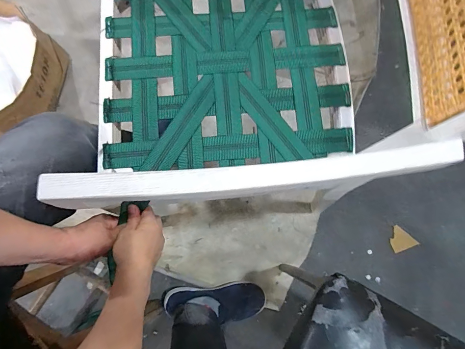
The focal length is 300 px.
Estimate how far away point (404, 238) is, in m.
0.922
